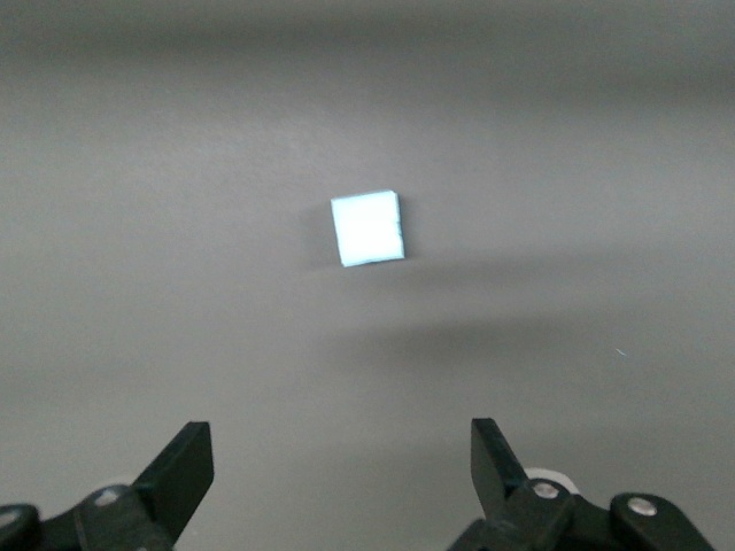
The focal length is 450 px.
Input: find the forward offset of the light blue block from the fingertips along the gripper's axis
Report lengths in inches. Answer in a sentence.
Output: Looking down the gripper's axis, the fingertips are behind the light blue block by 10.2 in.
Input: What left-right and up-down translation of the end effector aligns it with the light blue block, leaving depth alone? Report lengths in inches. Answer in a sentence.
Output: Aiming the tool tip at the light blue block without moving forward requires 0.2 in right and 3.8 in up.
